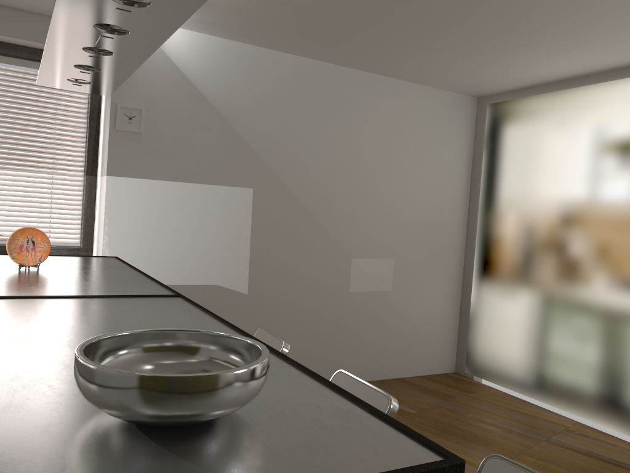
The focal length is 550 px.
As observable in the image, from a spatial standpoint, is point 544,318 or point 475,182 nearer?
point 544,318

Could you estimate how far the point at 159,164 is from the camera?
12.9ft

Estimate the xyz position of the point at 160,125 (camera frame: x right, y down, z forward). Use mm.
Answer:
(-1114, -795, 3928)

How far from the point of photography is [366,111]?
15.7ft

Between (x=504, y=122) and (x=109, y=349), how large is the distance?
4.80m

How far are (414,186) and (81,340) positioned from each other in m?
4.13

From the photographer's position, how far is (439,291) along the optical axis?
534 cm

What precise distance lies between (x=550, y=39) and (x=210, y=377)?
365 centimetres

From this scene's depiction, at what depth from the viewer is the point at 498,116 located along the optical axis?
202 inches

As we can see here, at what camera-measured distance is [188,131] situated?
4028 mm

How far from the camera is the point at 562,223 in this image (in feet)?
14.7

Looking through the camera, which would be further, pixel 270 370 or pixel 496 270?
pixel 496 270

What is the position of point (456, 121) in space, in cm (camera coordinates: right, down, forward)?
(138, -111, 530)

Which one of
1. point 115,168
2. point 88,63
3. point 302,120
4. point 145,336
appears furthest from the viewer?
point 302,120

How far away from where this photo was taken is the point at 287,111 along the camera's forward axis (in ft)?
14.5

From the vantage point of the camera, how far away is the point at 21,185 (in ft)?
12.4

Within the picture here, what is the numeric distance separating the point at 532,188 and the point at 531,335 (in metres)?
1.28

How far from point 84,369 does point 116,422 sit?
112mm

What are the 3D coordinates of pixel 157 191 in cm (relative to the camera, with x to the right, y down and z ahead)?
(-114, -33, 395)

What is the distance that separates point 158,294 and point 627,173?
3.58m

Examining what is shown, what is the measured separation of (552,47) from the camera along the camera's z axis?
3779 mm

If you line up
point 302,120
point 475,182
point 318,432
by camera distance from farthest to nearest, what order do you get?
point 475,182
point 302,120
point 318,432

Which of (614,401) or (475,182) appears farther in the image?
(475,182)
